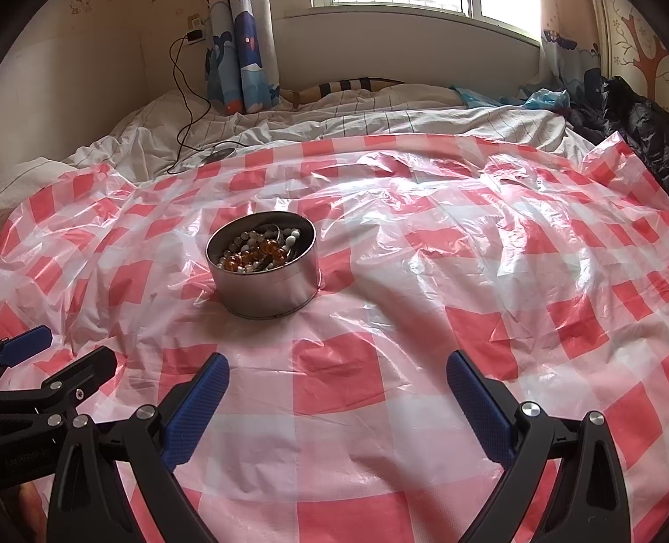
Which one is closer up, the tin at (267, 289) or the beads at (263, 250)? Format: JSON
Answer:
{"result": "tin"}
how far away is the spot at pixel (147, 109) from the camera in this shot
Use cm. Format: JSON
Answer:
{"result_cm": 57.7}
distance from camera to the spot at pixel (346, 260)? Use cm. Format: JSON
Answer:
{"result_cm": 24.3}
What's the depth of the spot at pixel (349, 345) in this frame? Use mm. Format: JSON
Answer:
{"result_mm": 177}
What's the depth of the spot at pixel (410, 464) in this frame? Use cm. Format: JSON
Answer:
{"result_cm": 11.0}
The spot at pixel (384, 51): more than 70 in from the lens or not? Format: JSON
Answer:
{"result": false}
